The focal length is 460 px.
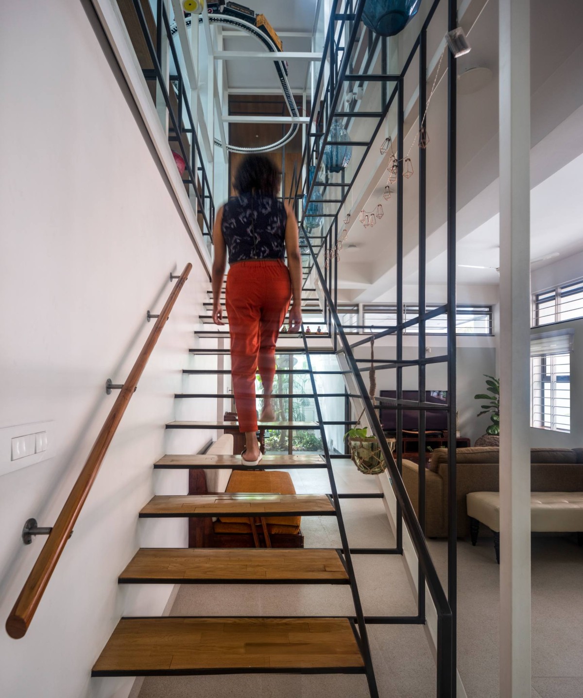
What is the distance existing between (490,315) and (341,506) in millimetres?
5710

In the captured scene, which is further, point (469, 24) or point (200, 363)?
point (200, 363)

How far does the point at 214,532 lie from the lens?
3543mm

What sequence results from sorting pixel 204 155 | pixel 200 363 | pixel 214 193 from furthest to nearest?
pixel 214 193, pixel 204 155, pixel 200 363

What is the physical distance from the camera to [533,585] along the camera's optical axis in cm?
332

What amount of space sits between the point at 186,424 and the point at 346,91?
126 inches

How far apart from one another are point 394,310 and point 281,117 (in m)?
4.39

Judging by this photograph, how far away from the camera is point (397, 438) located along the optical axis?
2.57 meters

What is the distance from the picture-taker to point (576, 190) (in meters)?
4.60

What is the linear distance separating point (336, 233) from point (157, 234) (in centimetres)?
185

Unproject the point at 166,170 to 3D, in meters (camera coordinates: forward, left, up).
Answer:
(2.71, 0.73, 1.04)

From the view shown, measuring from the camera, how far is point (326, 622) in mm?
1825

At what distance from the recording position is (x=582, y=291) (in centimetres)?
684

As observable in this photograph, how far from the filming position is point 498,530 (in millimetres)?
3723

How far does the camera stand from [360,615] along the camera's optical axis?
5.70 ft

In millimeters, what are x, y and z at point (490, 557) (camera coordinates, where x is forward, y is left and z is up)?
(3830, -1639, -1715)

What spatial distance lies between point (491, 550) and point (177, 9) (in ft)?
16.3

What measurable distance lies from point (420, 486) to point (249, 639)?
1.00 metres

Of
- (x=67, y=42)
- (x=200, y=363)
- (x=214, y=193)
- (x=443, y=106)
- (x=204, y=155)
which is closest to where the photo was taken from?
(x=67, y=42)

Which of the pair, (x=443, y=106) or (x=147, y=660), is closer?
(x=147, y=660)

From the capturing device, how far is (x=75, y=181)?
55.2 inches

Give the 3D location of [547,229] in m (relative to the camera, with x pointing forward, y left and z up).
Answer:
(5.75, -3.16, 1.48)

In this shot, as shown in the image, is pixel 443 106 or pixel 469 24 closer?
pixel 469 24
